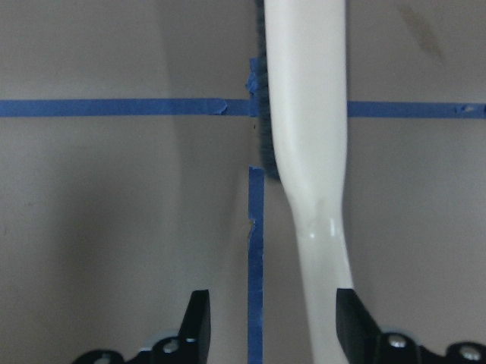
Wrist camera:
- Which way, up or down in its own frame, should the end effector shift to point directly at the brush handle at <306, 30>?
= up
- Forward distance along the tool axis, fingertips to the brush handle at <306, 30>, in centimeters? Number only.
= 2.8
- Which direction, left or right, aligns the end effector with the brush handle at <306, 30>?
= right
